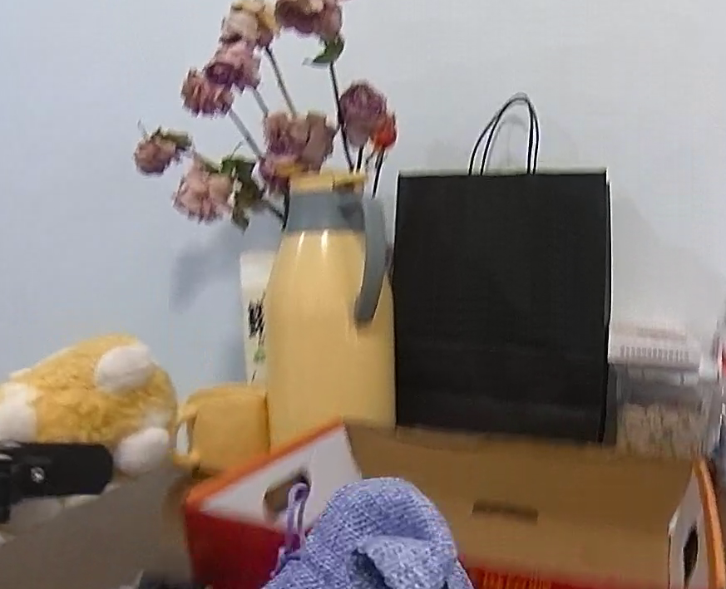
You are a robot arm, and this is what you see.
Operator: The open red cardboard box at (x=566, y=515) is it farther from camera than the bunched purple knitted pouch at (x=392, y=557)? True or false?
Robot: True
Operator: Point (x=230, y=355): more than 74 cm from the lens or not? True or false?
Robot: True
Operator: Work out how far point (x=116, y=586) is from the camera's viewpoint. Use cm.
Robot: 39.0 cm.
